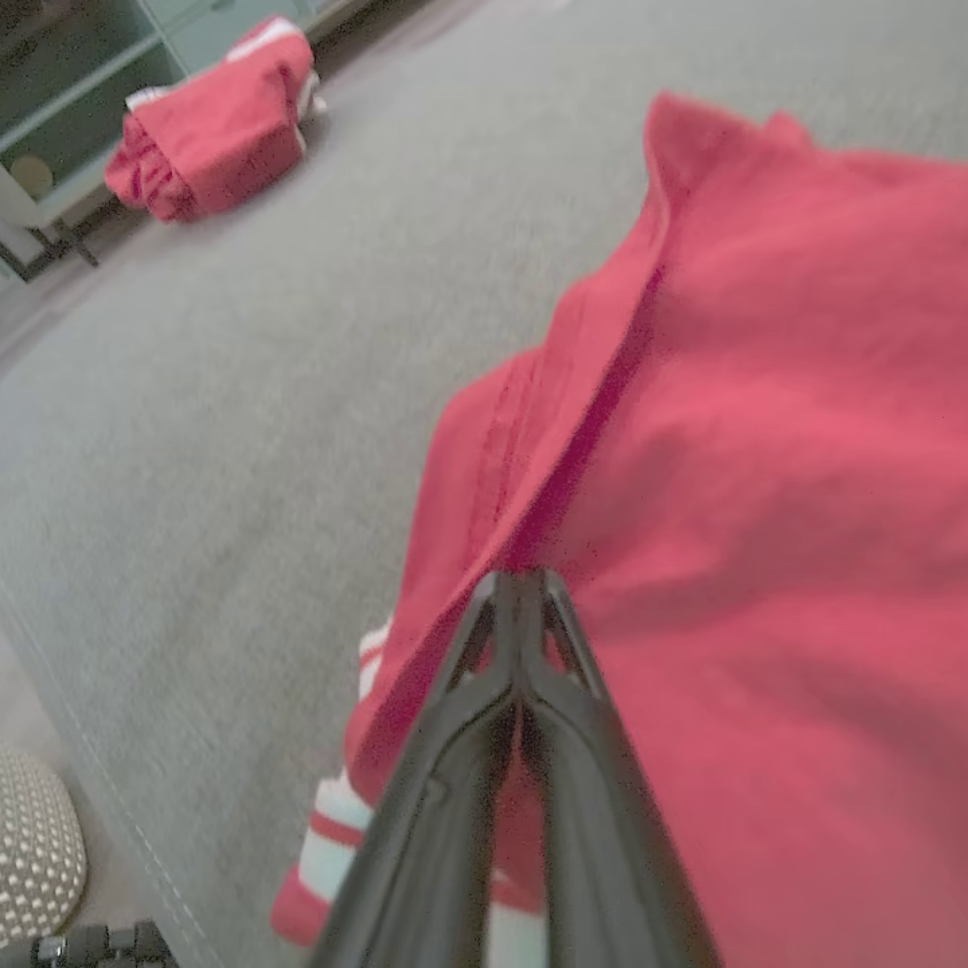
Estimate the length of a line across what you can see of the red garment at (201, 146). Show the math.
Actual span ~ 13.2 cm
Opposite edges: (123, 199), (310, 74)
Span in pixels = sqrt((310 - 123)**2 + (199 - 74)**2) = 225 px
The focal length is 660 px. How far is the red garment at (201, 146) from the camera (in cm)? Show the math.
Depth = focal length * actual span / span in pixels = 660 * 13.2 / 225 = 38.7 cm
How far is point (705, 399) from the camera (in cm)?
10.4
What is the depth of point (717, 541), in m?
0.10
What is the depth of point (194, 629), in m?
0.20
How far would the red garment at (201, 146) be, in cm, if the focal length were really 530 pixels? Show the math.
Depth = focal length * actual span / span in pixels = 530 * 13.2 / 225 = 31.1 cm
